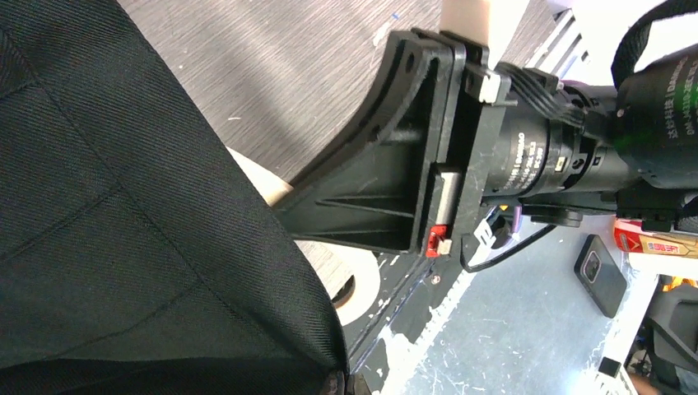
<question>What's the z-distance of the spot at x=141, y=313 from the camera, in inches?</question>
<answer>6.4 in</answer>
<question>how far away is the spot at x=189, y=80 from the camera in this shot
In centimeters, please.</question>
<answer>24.7 cm</answer>
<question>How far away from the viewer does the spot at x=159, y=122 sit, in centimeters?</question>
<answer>12.7 cm</answer>
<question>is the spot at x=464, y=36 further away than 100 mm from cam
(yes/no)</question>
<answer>yes</answer>
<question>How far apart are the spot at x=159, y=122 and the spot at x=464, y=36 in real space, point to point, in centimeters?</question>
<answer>12.3 cm</answer>
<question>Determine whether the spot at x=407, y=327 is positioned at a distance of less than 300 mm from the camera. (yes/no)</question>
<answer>no</answer>
